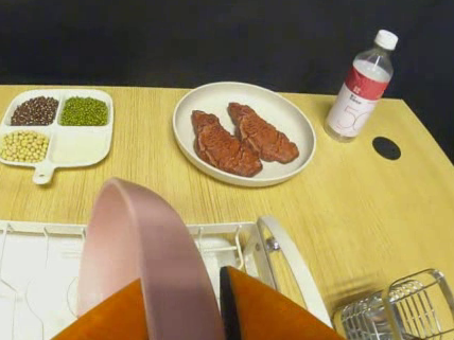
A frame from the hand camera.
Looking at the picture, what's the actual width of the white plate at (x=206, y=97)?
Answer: around 194 millimeters
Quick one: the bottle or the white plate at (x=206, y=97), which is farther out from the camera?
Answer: the white plate
